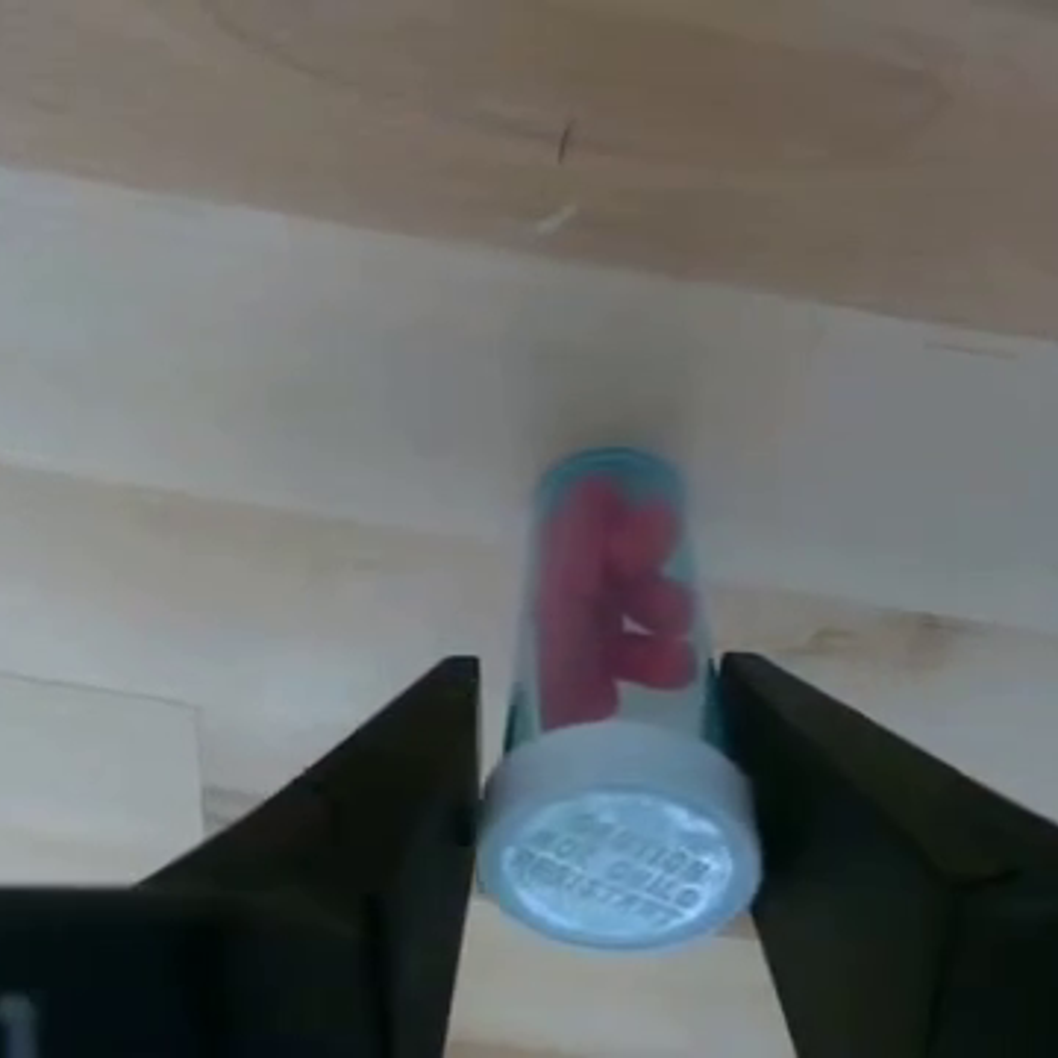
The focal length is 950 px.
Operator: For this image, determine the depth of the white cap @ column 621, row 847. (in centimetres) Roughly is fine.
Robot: 8 cm
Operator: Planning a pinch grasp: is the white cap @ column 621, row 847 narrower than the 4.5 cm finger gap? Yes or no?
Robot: Yes
